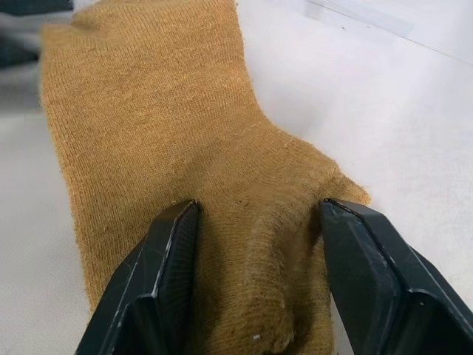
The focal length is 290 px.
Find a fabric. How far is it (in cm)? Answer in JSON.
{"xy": [158, 123], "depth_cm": 11.1}
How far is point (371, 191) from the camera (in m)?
0.114
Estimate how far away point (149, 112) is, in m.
0.112
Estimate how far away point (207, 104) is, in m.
0.115
